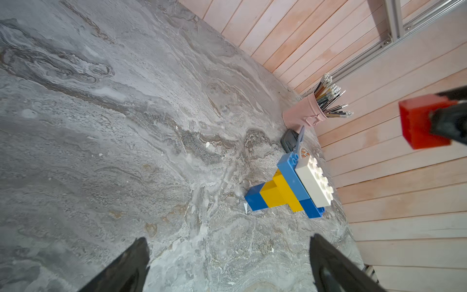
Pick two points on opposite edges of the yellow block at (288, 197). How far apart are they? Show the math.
Physical size: about 6.4 cm
Endpoints: (274, 174), (297, 211)
Size in pixels = sqrt((297 - 274)^2 + (211 - 174)^2) = 44 px
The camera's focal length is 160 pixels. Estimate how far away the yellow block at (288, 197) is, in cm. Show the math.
Distance from the camera = focal length * physical size / size in pixels = 160 * 6.4 / 44 = 23.3 cm
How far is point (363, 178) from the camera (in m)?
0.643
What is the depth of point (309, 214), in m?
0.242
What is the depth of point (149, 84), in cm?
26.9
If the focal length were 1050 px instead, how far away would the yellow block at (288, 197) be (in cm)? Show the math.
Distance from the camera = focal length * physical size / size in pixels = 1050 * 6.4 / 44 = 152.7 cm
